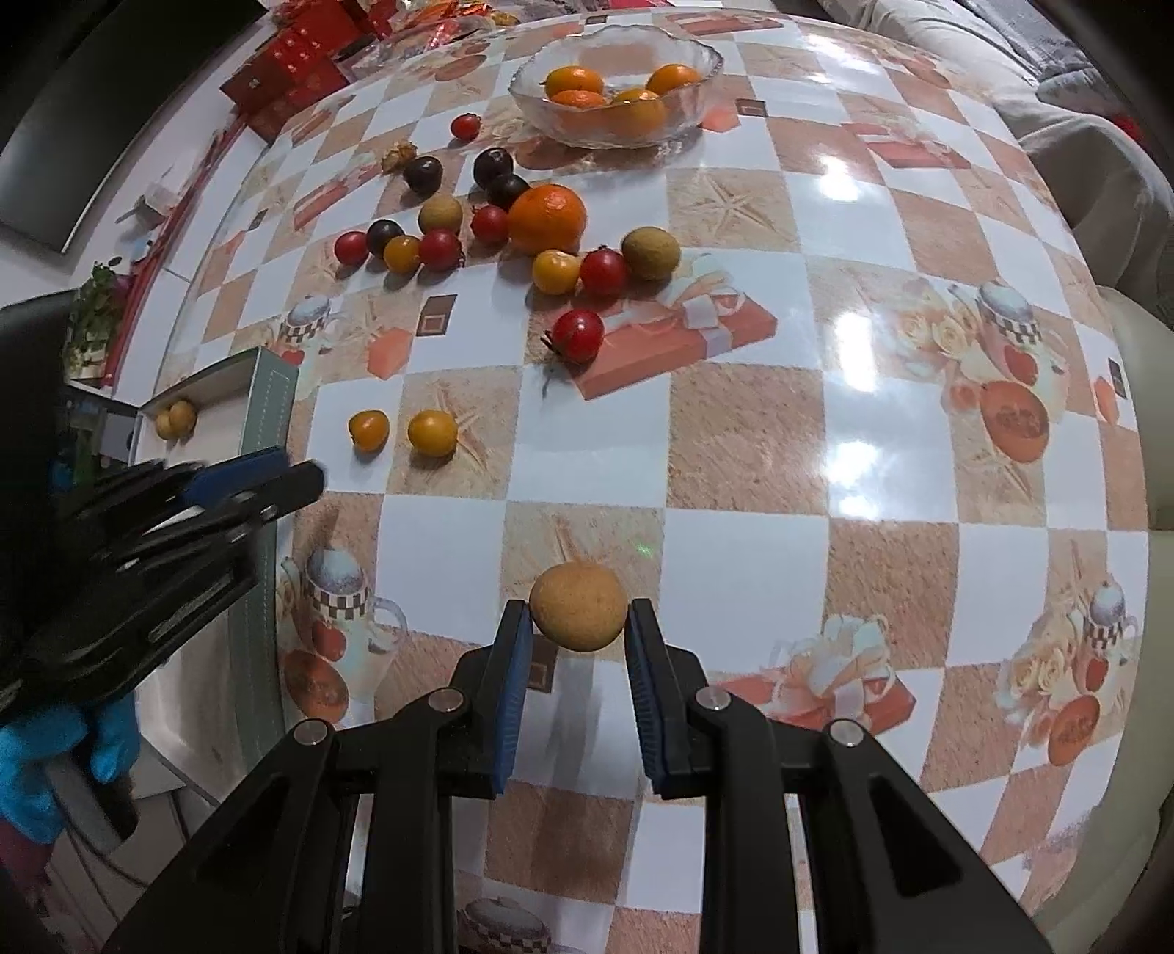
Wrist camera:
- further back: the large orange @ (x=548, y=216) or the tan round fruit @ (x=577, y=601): the large orange
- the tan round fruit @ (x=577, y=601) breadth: 2.5 cm
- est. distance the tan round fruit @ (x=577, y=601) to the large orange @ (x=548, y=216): 16.9 cm
